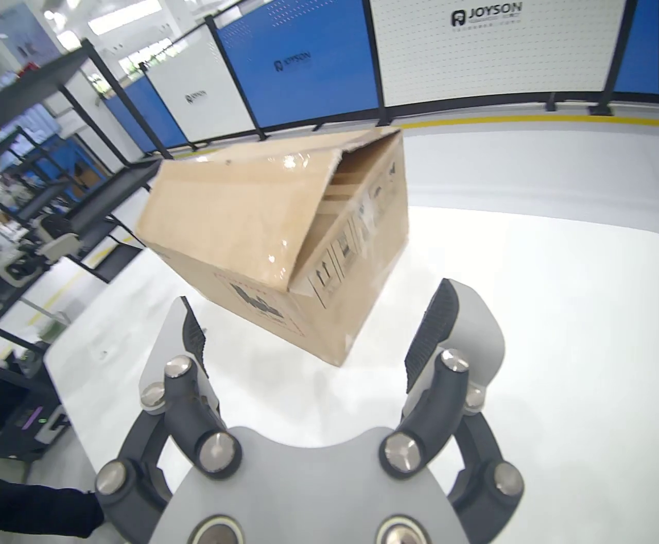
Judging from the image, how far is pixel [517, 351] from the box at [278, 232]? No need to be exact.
Just about 27cm.
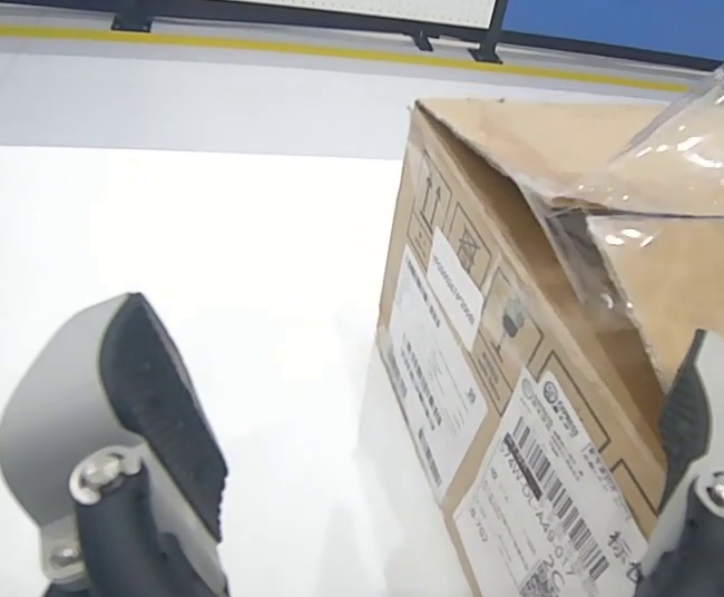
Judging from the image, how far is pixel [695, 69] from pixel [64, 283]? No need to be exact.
Just about 329cm.
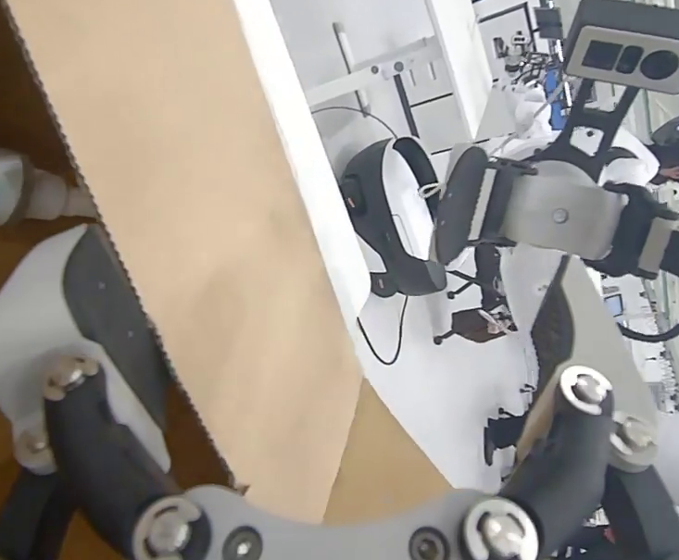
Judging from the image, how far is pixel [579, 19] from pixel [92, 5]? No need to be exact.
Just about 23cm.
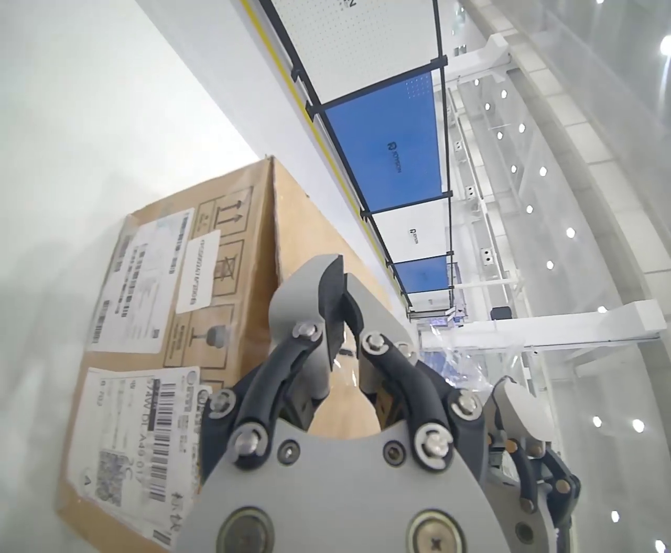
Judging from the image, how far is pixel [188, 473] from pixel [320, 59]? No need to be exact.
Just about 251cm.
